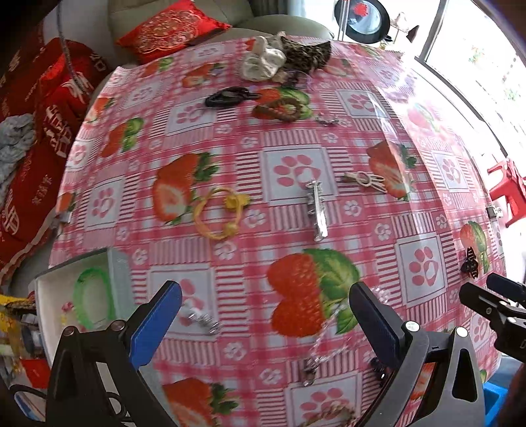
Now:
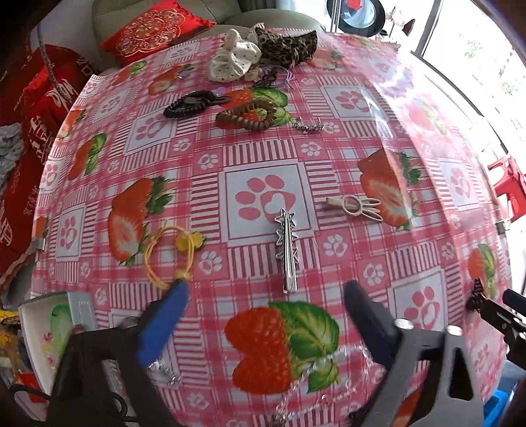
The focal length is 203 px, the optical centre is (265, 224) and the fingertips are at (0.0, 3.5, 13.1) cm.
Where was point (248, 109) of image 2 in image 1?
[279, 104]
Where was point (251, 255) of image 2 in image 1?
[288, 212]
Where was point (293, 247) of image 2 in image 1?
[321, 206]
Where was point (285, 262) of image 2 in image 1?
[316, 217]
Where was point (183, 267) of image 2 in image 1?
[232, 222]
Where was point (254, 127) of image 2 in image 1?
[286, 118]
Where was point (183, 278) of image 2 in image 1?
[232, 230]
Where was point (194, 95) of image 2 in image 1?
[231, 90]
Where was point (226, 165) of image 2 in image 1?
[264, 146]
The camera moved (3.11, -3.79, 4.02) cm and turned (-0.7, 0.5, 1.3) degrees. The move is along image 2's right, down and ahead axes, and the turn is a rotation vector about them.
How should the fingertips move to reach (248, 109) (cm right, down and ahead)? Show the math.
Same point in image 1: (279, 104)
Lens distortion: too large to triangulate
Depth ≈ 18.8 cm
Right of the camera ≈ -1.8 cm
Down from the camera ≈ -12.1 cm
Offset = (right, down, depth) − fingertips = (-1.8, -12.1, 18.8) − (0.0, 3.5, 13.1) = (-1.8, -15.6, 5.7) cm
Between the fingers? no
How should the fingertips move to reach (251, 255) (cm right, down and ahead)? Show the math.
Same point in image 1: (288, 212)
Lens distortion: small
Without the rotation = (288, 212) rotated by (0.7, -0.5, -1.3) degrees = (286, 209)
Shift in y = 209 − 255 = -46 px
Pixels from centre = 209 − 224 = -15 px
Depth = (focal length × move down − pixels from centre × move ahead) ÷ shift = (203 × (-3.79) − (-15) × 4.02) ÷ (-46) = (-769.37 − (-60.3)) ÷ (-46) = -709.07 ÷ (-46) = 15.4 cm
Right of the camera = (x − centre x) × depth ÷ focal length = (251 − 265) × 15.4 ÷ 203 = -1.1 cm
Down from the camera = (y − centre y) × depth ÷ focal length = (255 − 224) × 15.4 ÷ 203 = 2.4 cm
Offset = (right, down, depth) − fingertips = (-1.1, 2.4, 15.4) − (0.0, 3.5, 13.1) = (-1.1, -1.1, 2.3) cm
Between the fingers? no
